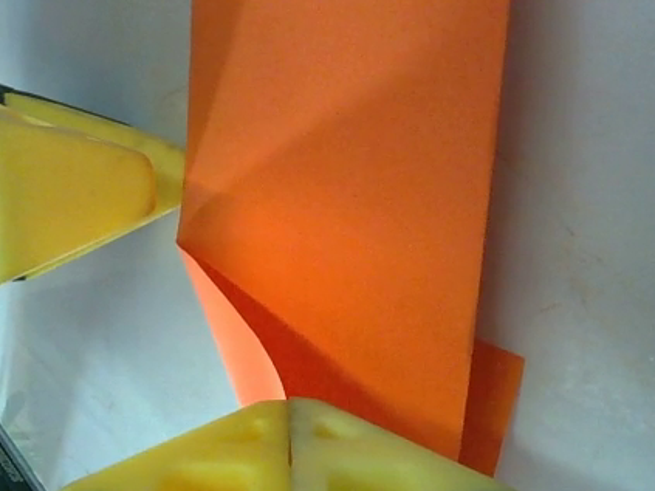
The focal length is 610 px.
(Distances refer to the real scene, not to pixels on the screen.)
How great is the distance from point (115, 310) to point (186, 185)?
3.75 inches

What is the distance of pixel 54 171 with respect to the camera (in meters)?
0.120

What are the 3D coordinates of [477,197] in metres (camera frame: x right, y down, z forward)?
(0.027, -0.009, 0.113)

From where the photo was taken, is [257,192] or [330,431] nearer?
[330,431]

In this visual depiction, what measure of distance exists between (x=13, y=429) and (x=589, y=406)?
0.383m

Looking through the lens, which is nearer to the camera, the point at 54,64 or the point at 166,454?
the point at 166,454

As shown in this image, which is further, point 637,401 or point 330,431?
point 637,401

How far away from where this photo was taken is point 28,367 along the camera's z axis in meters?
0.339

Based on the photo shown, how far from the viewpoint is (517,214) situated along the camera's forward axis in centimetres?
11.5

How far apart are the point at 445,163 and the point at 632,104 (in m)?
0.032

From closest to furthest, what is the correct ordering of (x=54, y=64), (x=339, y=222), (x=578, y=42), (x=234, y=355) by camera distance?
(x=578, y=42), (x=339, y=222), (x=234, y=355), (x=54, y=64)

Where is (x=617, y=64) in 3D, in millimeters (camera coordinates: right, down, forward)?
(45, -29, 97)

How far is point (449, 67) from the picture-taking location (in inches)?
4.42

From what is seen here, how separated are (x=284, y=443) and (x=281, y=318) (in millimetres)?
76

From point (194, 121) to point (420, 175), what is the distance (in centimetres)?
7.5

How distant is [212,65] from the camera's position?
0.158m

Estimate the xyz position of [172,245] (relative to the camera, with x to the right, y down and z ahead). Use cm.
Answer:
(-5.2, 0.0, 20.2)

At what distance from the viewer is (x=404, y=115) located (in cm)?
12.0

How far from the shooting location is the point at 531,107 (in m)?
0.108

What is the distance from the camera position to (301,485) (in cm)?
6.7

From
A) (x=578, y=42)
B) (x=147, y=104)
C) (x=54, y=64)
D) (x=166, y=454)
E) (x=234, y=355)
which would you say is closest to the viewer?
(x=166, y=454)

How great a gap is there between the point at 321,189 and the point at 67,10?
153mm

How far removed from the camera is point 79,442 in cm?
30.3
